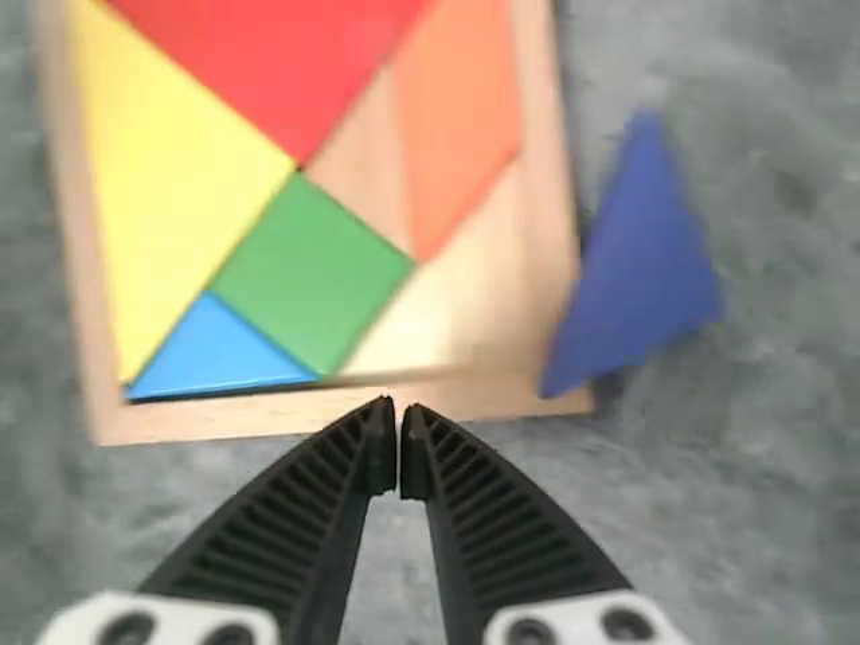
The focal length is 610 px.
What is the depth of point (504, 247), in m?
0.146
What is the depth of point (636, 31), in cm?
14.2
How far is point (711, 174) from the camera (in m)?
0.142
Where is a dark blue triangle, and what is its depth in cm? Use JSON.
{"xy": [638, 270], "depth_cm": 14.4}
